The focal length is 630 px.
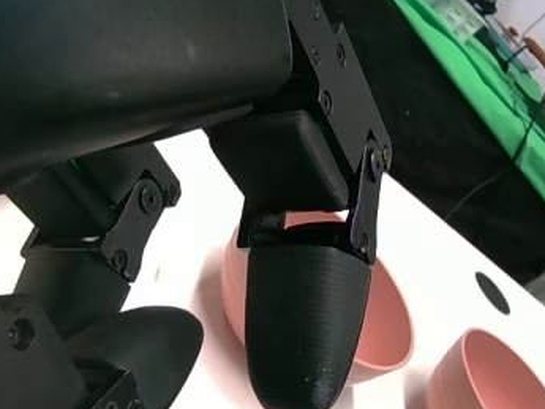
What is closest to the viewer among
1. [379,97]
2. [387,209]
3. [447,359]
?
[447,359]

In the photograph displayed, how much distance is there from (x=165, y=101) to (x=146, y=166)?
3.05 inches

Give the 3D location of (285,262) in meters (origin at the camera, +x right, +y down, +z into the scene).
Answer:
(0.003, 0.012, 0.126)

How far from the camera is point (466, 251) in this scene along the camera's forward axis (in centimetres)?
71.6

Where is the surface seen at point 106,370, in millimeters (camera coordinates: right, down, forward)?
(-27, 28, 103)

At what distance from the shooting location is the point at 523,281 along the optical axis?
1206 mm

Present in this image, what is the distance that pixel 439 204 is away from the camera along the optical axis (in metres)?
1.096

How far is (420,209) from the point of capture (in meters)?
0.704

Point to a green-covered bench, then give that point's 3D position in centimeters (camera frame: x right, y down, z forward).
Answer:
[487, 76], at (35.8, -21.3, 104.2)

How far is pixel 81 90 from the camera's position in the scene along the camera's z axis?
2.54 inches

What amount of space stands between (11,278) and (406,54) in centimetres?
80.9

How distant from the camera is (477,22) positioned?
1092mm

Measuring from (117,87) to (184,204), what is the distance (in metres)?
0.315

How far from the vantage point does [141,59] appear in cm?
7.0

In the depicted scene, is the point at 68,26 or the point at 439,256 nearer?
the point at 68,26

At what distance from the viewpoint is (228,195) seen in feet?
1.400

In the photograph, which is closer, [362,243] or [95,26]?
[95,26]

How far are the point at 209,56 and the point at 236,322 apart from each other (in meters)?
0.247
